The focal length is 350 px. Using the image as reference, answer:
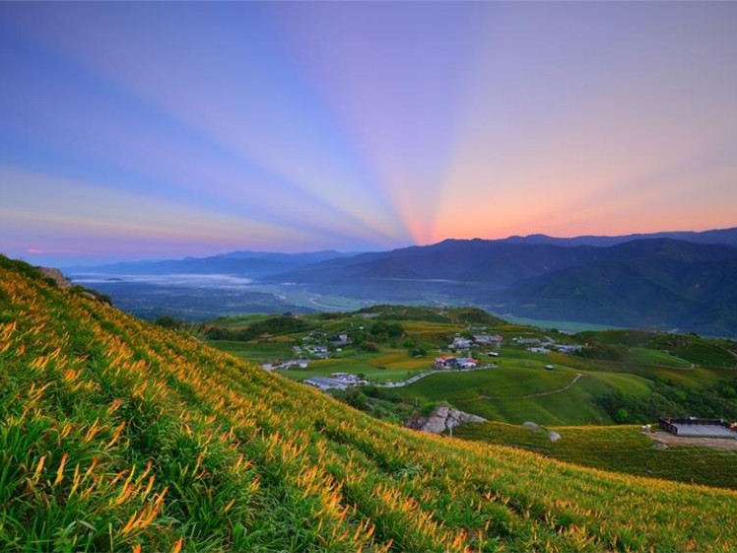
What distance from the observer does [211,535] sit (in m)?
3.17

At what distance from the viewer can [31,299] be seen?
307 inches

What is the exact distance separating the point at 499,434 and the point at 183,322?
1864 inches

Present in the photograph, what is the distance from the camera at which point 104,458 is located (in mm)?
3347

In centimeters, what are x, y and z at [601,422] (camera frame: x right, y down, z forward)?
(5164, 3291, 8150)

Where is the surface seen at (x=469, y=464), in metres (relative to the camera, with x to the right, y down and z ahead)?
(2.60, 5.01, 9.37)

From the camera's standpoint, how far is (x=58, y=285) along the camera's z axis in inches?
570

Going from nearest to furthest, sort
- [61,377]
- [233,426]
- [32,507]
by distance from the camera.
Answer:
[32,507] < [61,377] < [233,426]

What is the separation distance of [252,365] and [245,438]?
33.5ft

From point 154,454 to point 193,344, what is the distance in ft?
32.9

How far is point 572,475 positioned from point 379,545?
40.4 feet

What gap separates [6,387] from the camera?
336 cm

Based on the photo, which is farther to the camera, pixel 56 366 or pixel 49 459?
pixel 56 366

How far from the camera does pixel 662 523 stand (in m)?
9.85

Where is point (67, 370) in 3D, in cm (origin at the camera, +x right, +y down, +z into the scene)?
(-413, 128, 441)

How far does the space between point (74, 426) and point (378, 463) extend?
242 inches

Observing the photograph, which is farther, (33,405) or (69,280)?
(69,280)

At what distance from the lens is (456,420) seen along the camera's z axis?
54.9 metres

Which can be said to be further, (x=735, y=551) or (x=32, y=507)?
(x=735, y=551)

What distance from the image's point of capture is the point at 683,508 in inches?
465

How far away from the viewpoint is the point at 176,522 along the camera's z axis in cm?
327

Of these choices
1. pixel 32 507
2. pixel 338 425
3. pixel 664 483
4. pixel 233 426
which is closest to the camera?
pixel 32 507

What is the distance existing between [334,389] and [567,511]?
2595 inches
